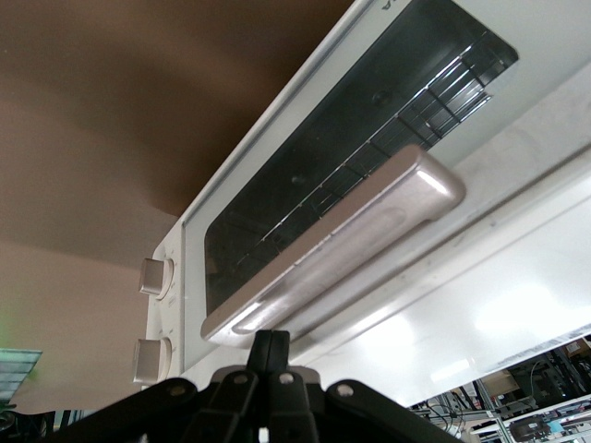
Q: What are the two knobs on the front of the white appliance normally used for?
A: They are turned to adjust the appliance's settings, such as heat or time.
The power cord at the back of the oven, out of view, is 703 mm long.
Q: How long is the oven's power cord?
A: 703 mm
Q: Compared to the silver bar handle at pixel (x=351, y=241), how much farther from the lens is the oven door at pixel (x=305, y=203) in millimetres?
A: 107
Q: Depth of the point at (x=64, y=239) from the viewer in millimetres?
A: 361
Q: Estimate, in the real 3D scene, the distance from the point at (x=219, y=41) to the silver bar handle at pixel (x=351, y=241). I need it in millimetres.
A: 192
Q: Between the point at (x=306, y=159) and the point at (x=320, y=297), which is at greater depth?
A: point at (x=306, y=159)
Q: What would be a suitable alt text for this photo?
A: A tilted close-up of a white toaster oven with a shiny handle, seen above a black gripper.
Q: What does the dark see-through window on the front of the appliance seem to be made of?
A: Tinted glass
